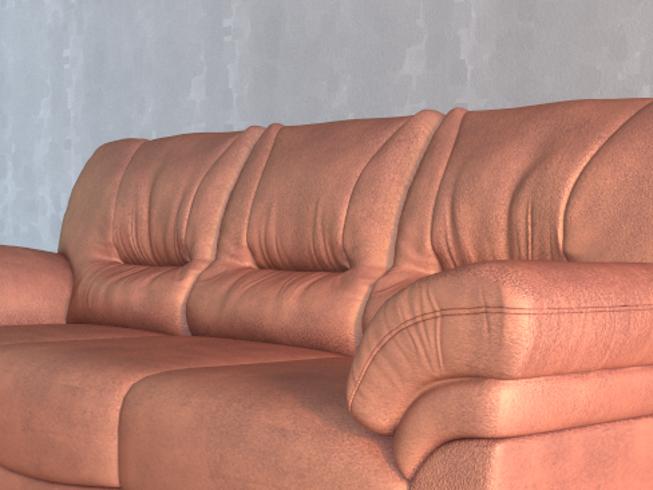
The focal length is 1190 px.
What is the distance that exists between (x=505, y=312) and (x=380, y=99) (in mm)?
2524

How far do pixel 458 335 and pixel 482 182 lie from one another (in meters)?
0.91

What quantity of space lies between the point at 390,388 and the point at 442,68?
7.55 feet

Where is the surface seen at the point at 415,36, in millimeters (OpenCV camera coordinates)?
(275, -650, 3798)

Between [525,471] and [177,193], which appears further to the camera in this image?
[177,193]

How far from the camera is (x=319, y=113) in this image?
408 centimetres

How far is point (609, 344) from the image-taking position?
155cm

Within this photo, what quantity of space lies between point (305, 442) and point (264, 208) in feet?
3.78

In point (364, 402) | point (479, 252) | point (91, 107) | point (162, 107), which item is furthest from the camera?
point (91, 107)

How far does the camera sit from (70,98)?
5112mm

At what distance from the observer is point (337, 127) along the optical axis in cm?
276

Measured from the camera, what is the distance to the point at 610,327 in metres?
1.54

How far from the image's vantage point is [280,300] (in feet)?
8.35

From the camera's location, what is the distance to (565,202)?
221 cm

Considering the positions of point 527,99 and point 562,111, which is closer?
point 562,111

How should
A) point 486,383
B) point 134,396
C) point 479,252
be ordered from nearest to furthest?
point 486,383, point 134,396, point 479,252

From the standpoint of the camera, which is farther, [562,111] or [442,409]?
[562,111]

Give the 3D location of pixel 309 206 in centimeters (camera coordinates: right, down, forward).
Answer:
(-4, -8, 265)

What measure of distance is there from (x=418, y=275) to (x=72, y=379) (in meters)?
0.74

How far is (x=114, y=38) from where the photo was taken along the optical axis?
16.1ft

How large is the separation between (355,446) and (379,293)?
81 centimetres

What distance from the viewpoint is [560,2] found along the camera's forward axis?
11.3 ft

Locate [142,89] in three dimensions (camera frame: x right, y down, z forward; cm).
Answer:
(-74, -63, 476)
